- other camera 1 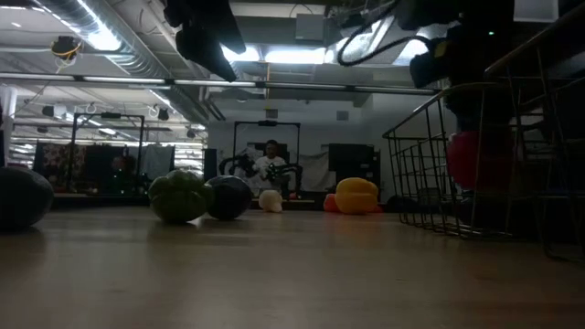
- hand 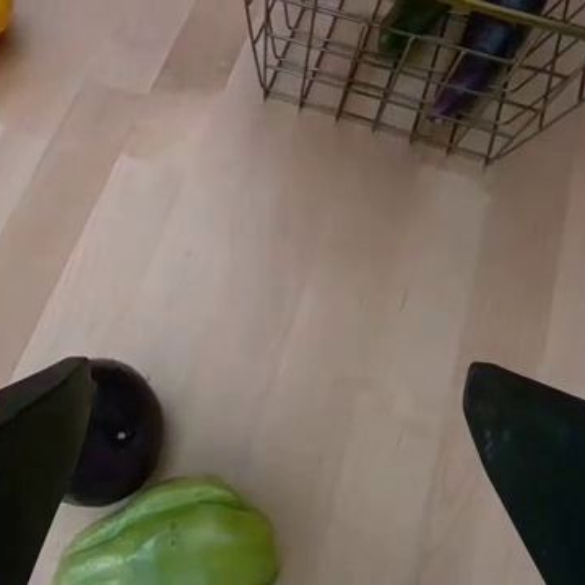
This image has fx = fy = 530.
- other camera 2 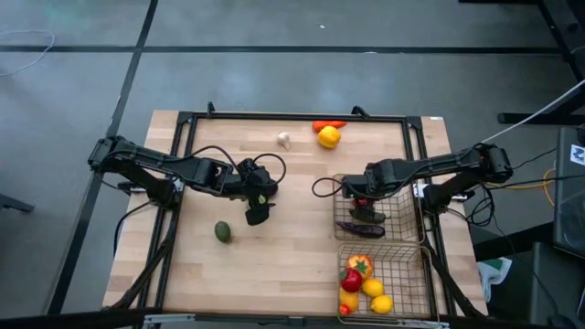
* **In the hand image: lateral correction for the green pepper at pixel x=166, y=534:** left
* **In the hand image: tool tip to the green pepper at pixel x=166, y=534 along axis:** 3.0 inches
